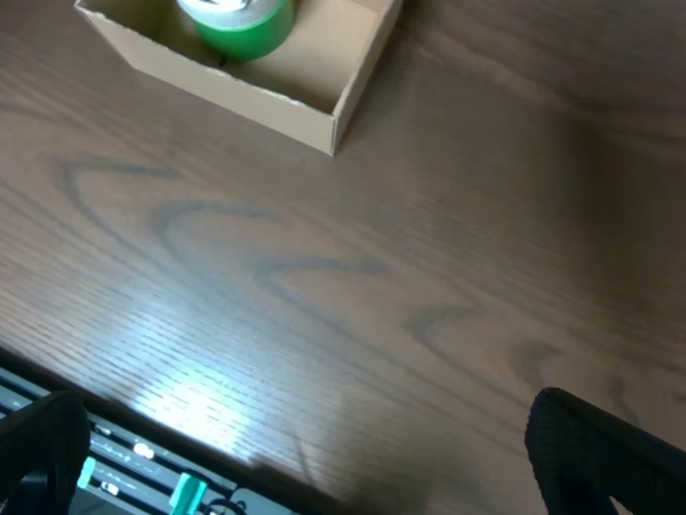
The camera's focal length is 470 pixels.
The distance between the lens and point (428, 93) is 40 centimeters.
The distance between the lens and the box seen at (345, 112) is 33 centimeters.
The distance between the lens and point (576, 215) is 40 centimeters.
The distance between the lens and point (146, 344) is 38 centimeters.
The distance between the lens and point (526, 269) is 40 centimeters.
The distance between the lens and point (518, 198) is 40 centimeters.
